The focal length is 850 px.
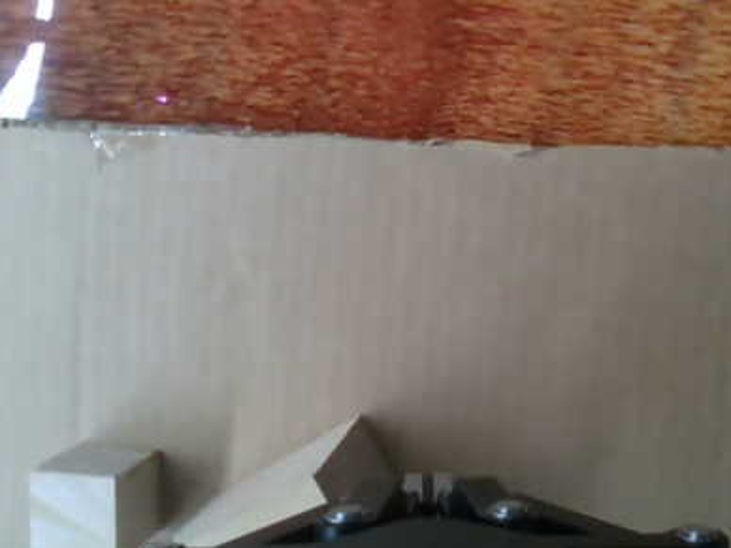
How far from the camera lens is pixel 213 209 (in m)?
0.29

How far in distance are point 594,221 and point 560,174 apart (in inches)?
0.73

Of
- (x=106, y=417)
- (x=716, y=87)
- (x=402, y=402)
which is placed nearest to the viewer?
(x=716, y=87)

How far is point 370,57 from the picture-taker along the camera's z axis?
0.28 m

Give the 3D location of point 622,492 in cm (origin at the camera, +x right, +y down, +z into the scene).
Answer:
(8.3, 7.1, 27.0)

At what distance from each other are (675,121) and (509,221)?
61mm

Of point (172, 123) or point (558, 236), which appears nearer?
point (558, 236)

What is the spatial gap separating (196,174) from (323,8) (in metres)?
0.07

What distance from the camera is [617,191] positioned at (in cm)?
26.4

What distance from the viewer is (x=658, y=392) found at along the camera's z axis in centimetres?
26.5

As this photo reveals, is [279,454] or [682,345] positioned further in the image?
[279,454]

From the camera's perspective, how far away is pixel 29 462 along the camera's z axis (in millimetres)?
317

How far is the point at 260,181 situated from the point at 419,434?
0.10 meters

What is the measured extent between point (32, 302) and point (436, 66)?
16.3 cm

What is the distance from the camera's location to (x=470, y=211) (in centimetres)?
27.5

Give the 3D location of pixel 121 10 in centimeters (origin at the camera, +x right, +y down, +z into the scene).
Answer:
(-8.3, -9.0, 29.9)

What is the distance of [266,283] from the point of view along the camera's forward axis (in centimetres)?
29.2

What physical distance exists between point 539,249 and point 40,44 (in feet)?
0.61

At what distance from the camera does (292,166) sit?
0.942ft

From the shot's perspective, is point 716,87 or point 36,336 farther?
point 36,336

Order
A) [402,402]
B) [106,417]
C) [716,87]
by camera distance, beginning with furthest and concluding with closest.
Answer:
[106,417], [402,402], [716,87]

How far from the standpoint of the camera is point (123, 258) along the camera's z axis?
0.30 m

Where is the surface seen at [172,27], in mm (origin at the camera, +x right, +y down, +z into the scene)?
(-65, -84, 296)
